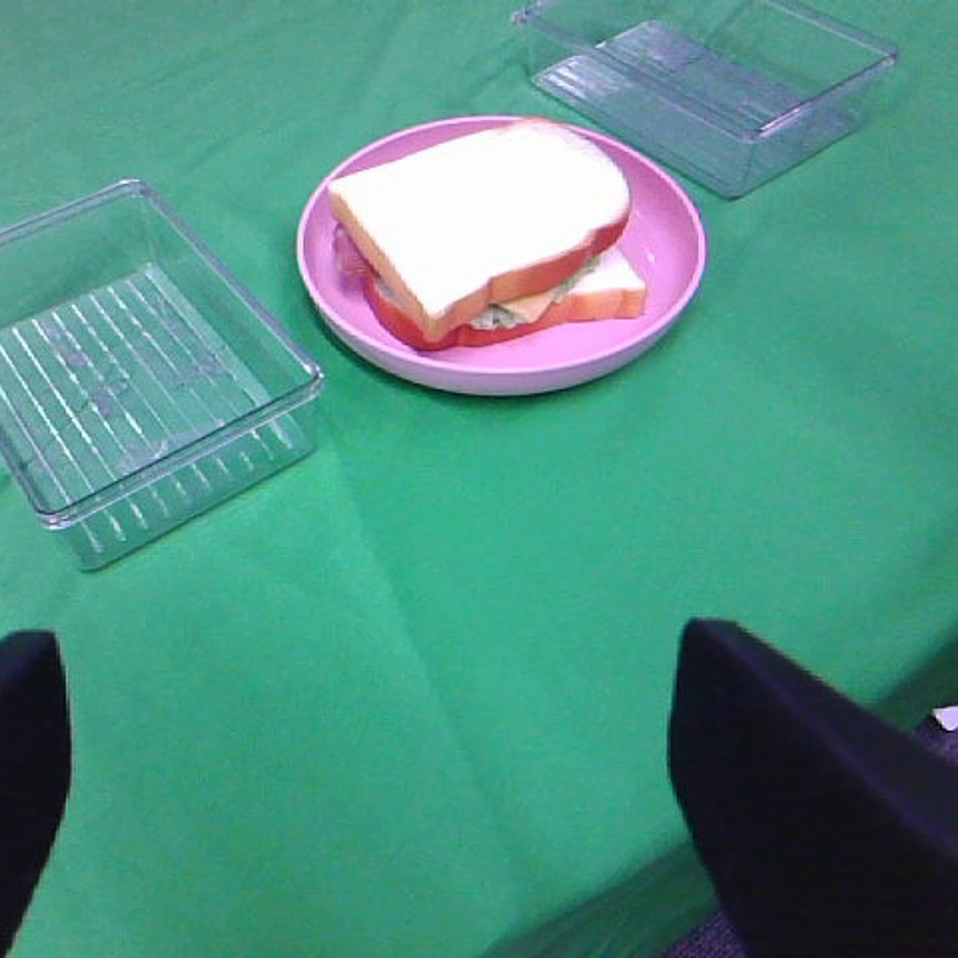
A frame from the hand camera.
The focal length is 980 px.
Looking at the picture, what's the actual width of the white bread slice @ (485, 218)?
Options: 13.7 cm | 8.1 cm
13.7 cm
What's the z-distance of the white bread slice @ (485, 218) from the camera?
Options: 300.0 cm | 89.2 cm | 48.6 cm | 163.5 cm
48.6 cm
